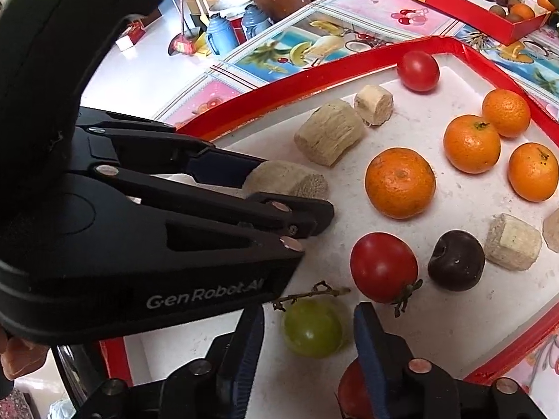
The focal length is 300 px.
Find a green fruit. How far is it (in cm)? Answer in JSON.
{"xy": [311, 323], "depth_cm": 11.9}
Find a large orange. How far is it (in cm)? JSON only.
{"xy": [400, 184], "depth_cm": 13.4}
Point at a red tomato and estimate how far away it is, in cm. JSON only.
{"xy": [419, 71], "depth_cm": 17.9}
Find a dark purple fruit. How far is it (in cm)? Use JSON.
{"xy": [457, 261], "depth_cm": 12.0}
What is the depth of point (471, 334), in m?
0.125
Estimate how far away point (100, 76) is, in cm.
207.3
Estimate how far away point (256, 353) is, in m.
0.096
